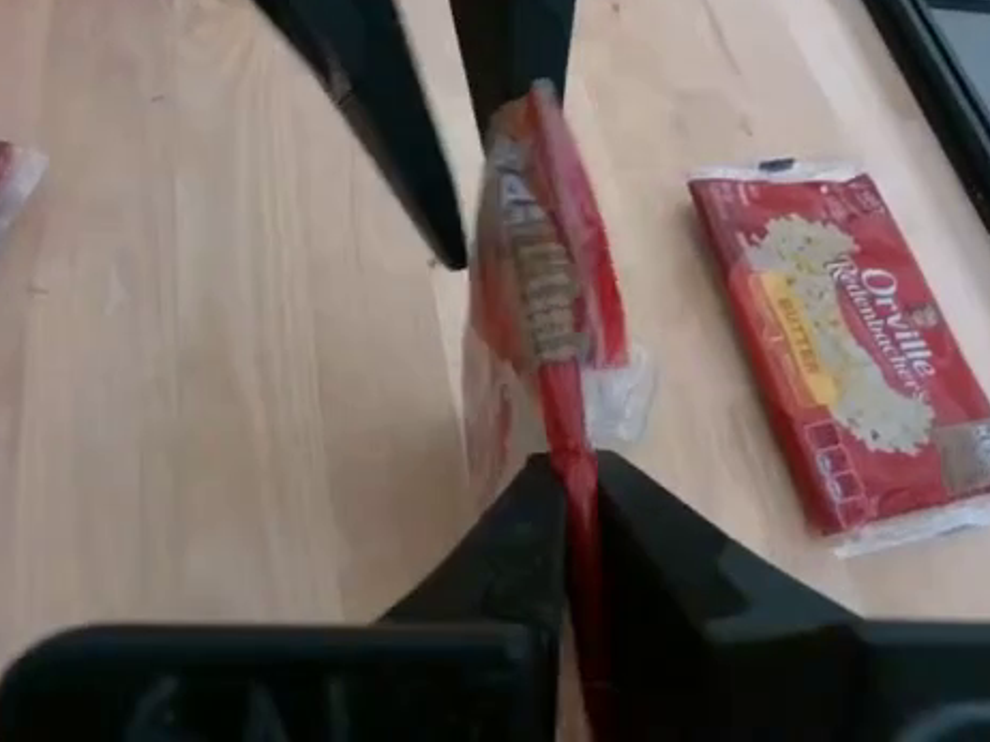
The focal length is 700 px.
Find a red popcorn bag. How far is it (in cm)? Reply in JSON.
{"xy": [907, 466], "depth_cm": 26.8}
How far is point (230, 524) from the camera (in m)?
0.214
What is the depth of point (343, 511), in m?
0.225
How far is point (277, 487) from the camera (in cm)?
22.2
